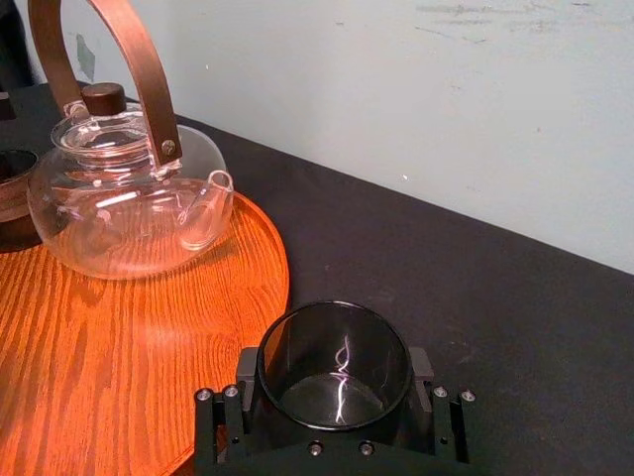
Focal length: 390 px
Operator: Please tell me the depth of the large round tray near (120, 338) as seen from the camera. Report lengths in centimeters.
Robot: approximately 24.3 cm
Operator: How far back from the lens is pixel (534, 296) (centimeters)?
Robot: approximately 27.4 cm
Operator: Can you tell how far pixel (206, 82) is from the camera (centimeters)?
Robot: approximately 51.3 cm
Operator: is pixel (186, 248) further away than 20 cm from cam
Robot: yes
